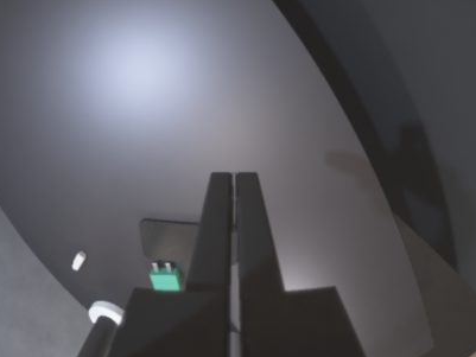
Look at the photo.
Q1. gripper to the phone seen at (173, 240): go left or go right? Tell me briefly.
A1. To grasp the phone seen at (173, 240), the jaws have to slide left.

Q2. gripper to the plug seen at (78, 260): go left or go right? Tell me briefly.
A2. To grasp the plug seen at (78, 260), the jaws have to slide left.

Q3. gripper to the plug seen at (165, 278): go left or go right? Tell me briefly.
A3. To grasp the plug seen at (165, 278), the jaws have to slide left.

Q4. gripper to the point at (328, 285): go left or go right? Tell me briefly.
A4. To grasp the point at (328, 285), the jaws have to slide right.

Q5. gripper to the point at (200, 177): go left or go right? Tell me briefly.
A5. To grasp the point at (200, 177), the jaws have to slide left.

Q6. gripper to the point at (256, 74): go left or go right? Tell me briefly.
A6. To grasp the point at (256, 74), the jaws have to slide right.

